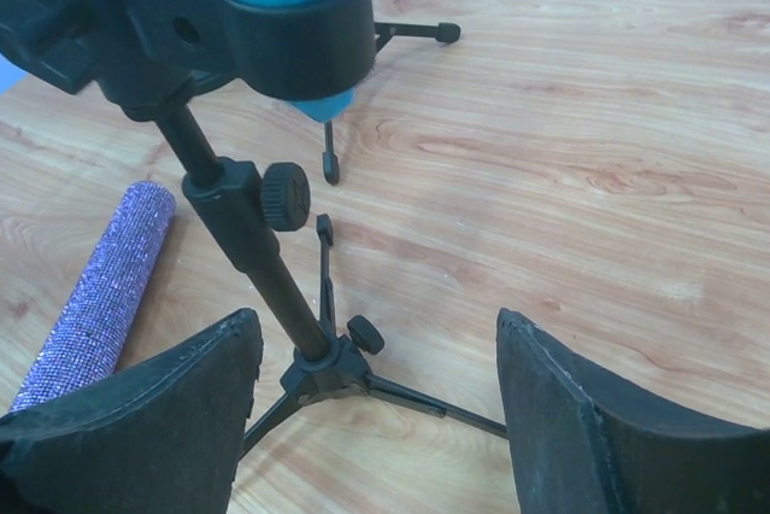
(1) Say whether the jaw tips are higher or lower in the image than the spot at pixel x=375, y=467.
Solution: higher
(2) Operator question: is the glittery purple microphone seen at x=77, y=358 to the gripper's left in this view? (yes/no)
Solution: yes
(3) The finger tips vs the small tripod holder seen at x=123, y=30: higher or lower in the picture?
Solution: lower
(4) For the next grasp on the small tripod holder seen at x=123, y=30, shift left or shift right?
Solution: left
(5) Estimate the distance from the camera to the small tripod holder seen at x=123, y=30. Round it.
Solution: ~4in
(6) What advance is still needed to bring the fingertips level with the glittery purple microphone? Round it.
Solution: ~2in
